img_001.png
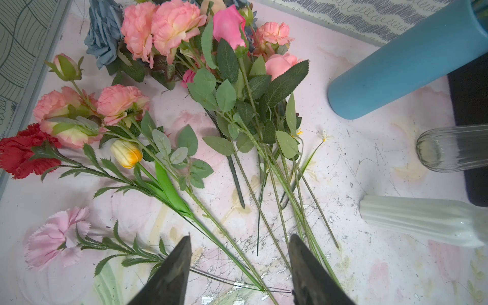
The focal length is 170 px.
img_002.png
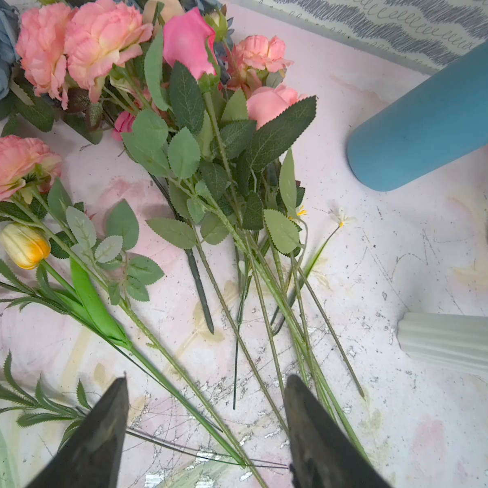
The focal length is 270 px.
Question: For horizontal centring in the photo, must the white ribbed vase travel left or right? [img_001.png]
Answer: left

